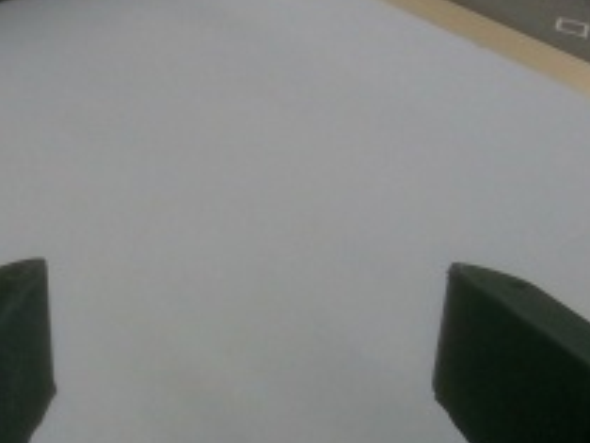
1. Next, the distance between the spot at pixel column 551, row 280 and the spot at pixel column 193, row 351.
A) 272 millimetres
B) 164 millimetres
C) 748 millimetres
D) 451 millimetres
B
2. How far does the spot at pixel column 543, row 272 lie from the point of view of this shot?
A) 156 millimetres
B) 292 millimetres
B
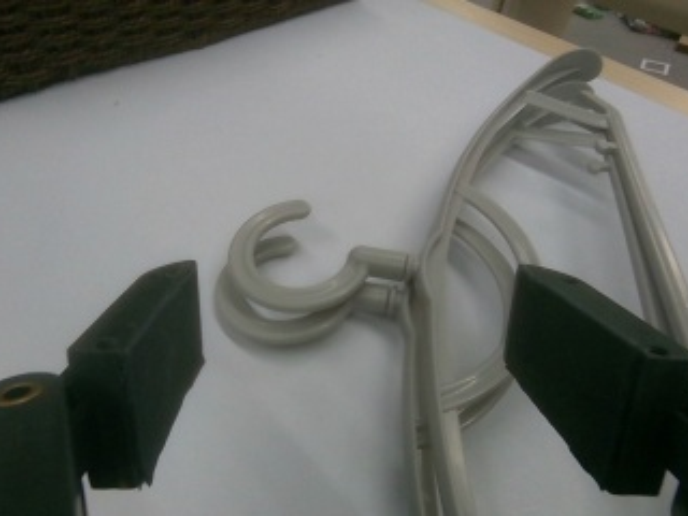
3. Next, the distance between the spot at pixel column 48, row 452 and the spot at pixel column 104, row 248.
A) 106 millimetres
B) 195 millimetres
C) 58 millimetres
B
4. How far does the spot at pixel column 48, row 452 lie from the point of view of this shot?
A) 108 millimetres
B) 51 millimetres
B
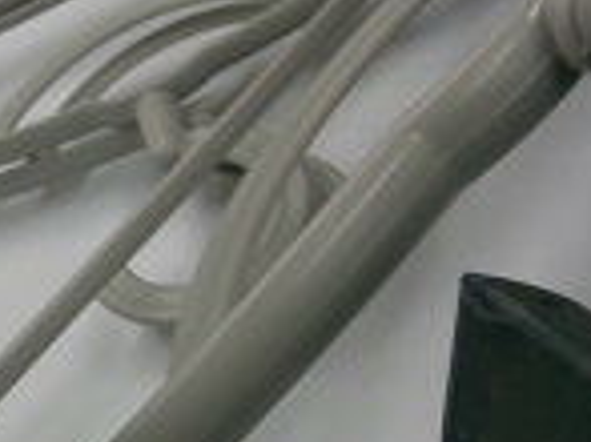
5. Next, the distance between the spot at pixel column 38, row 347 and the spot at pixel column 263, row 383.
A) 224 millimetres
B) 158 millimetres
B
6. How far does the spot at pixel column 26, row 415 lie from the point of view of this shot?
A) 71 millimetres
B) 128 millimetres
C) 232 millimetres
C
